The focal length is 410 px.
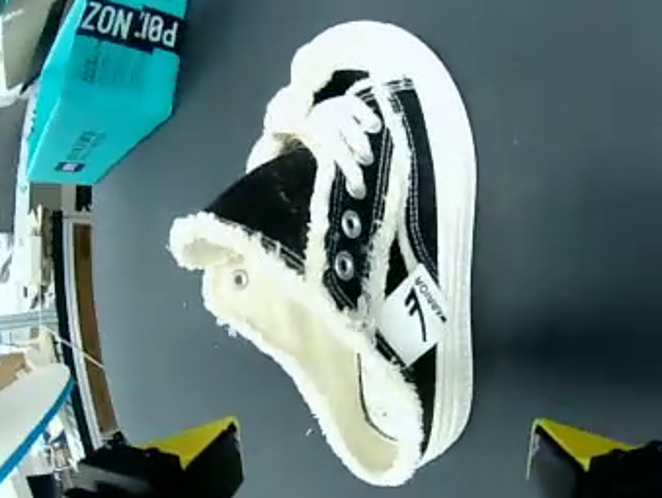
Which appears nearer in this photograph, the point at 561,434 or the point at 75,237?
the point at 561,434

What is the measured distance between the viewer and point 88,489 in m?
0.062

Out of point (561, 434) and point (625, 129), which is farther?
point (625, 129)

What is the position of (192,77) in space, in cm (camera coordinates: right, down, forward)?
(-16.5, -19.8, 42.9)

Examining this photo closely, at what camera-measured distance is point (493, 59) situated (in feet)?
0.663

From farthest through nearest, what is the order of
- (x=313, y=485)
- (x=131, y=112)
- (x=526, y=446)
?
(x=131, y=112) > (x=313, y=485) > (x=526, y=446)

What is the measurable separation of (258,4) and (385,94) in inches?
10.17

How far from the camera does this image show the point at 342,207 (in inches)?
6.46

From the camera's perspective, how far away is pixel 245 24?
366 millimetres

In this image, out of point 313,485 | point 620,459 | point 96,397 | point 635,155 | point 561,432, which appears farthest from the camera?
point 96,397

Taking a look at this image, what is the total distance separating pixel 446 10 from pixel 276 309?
0.680 ft

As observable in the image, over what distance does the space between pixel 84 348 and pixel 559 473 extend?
4.556 ft

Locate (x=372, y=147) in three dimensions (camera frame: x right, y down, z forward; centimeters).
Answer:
(1.8, -4.6, 18.3)

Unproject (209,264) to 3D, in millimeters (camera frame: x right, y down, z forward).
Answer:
(-57, 7, 186)

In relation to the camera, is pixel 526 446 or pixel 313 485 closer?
pixel 526 446

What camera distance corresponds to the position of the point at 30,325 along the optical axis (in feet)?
3.659

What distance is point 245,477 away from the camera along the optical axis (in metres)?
0.358

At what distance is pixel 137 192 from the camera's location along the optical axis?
1.701 ft

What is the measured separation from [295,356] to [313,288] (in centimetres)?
7.9

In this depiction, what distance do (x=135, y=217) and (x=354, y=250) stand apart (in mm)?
454

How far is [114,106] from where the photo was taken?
0.405 meters

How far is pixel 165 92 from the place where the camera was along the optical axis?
0.442m

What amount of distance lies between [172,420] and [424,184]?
1.443 ft
